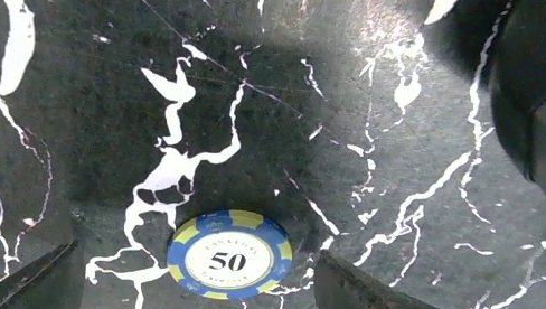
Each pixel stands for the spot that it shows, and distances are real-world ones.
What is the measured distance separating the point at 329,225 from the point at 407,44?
0.193 feet

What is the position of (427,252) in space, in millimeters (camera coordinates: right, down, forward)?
(49, 32, 162)

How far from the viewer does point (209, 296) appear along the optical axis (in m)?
0.162

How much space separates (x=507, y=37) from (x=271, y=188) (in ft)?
0.219

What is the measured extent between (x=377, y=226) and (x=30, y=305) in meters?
0.102

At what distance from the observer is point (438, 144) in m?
0.136

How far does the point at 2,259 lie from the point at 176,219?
61mm

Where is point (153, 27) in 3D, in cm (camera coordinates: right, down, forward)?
(-2.6, -2.8, 10.7)

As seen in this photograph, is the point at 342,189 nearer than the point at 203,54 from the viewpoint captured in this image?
No

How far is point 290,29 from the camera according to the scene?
111mm

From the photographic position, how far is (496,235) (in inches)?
6.31

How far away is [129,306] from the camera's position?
0.544 ft

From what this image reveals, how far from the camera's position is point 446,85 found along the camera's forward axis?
125mm

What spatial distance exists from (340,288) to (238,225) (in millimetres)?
39

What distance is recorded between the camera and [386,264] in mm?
164

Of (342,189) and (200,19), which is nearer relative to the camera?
(200,19)

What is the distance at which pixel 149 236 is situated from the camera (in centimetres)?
14.6

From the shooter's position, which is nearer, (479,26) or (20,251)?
(479,26)

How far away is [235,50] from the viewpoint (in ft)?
0.369

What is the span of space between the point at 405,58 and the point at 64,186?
0.095 meters

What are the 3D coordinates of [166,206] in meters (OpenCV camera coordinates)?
(-0.031, 0.015, 0.139)
